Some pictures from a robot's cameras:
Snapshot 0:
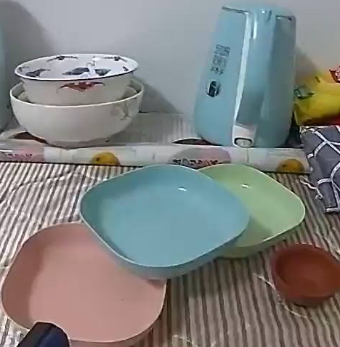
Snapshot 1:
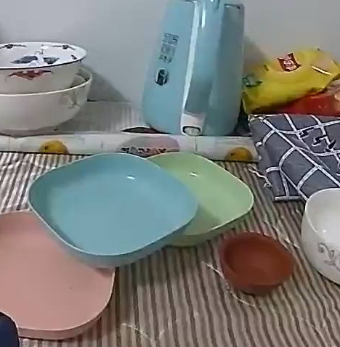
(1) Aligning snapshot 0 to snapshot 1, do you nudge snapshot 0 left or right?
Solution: Left.
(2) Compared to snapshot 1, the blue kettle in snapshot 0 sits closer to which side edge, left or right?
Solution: Right.
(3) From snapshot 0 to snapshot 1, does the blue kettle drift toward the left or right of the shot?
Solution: Left.
